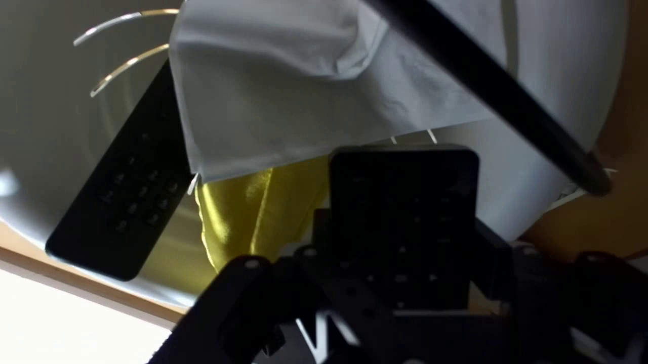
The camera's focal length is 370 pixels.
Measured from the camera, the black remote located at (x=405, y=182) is 0.138 meters away.
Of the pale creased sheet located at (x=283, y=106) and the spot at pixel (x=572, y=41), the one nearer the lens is the spot at pixel (x=572, y=41).
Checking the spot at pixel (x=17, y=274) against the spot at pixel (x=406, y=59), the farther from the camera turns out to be the spot at pixel (x=17, y=274).
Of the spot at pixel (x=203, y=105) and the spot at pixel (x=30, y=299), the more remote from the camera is the spot at pixel (x=30, y=299).
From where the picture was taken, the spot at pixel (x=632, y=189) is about 0.402 meters away.
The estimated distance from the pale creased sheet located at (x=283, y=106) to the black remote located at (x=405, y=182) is 0.072 meters.
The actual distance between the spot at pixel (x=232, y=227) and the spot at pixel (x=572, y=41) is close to 0.169 meters.
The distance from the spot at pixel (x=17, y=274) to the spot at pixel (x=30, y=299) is 0.035 meters.
